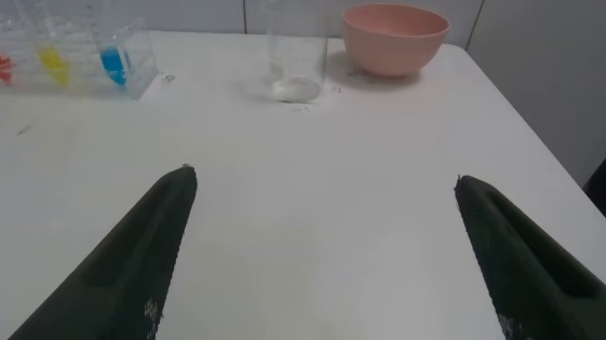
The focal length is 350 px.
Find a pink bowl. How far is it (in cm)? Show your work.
Pixel: (405, 38)
Edge pixels: (345, 40), (444, 40)
Apparent size = 444 − 345 = 99 px
Actual size ≈ 12.8 cm
Distance from the camera = focal length × actual size ÷ apparent size = 350 × 12.8 ÷ 99 = 45.3 cm
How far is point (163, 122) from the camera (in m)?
0.404
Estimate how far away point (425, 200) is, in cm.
32.1
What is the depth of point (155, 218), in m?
0.093
